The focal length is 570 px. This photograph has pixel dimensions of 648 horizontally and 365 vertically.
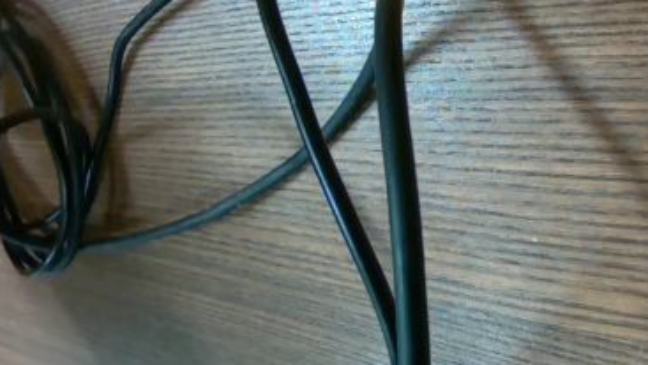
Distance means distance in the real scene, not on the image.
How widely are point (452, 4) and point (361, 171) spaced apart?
1.96 inches

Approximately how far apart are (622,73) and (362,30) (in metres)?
0.06

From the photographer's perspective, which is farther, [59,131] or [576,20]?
[59,131]

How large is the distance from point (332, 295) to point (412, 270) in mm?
96

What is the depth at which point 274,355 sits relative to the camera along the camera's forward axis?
194mm

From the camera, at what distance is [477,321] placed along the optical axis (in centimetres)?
13.9

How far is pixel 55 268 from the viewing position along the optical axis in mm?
261

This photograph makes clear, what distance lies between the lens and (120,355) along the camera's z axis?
263 mm

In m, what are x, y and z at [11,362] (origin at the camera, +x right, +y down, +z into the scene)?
(-0.172, 0.101, 0.348)

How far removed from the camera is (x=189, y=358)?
0.750 ft

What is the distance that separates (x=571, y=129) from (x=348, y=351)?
0.10m

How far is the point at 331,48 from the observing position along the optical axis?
0.15 metres

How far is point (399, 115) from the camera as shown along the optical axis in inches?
3.18

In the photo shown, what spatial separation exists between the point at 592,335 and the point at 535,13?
0.07 meters

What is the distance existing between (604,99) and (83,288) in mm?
236

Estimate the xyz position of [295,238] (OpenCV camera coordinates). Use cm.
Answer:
(-0.8, 1.7, 17.5)

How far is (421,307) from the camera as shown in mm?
76

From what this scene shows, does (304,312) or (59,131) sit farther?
(59,131)

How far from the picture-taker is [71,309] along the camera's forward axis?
0.924 ft

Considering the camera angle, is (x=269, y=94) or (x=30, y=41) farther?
(x=30, y=41)

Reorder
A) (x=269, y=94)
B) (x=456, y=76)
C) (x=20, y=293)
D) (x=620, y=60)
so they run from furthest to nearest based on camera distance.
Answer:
(x=20, y=293), (x=269, y=94), (x=456, y=76), (x=620, y=60)

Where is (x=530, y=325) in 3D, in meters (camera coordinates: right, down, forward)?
(0.049, 0.034, 0.129)

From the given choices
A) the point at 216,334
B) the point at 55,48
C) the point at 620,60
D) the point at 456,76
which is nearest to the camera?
the point at 620,60
